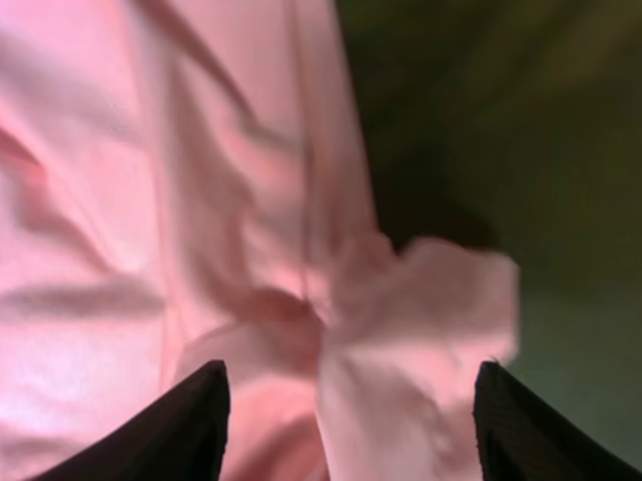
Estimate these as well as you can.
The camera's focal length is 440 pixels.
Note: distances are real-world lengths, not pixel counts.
Pixel <285, 31> to pixel <320, 80>, how far? Use a full sentence. -> The distance of pixel <285, 31> from pixel <320, 80> is about 0.022 m.
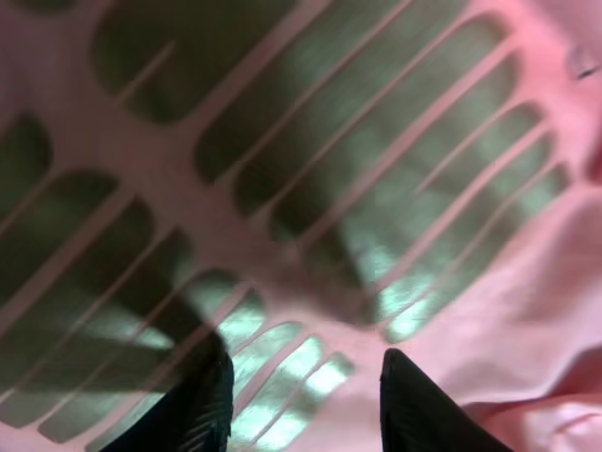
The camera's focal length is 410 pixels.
Pixel <581, 325> to pixel <113, 30>, how far? Use a full sentence. -> The distance of pixel <581, 325> from pixel <113, 30> is about 0.142 m.
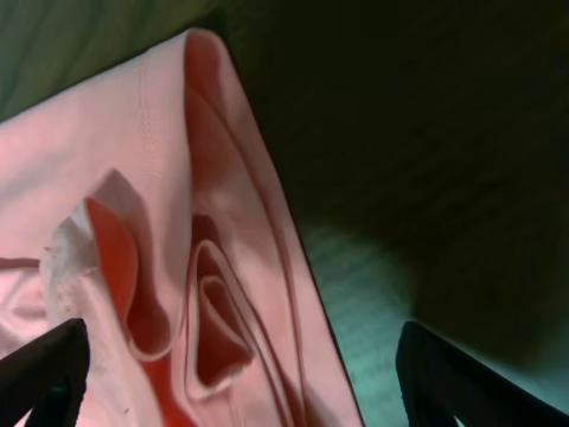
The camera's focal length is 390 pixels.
Pixel <20, 191> to pixel <346, 187>, how far? Use a full sentence. -> The distance of pixel <20, 191> from pixel <346, 187> is about 0.140 m.
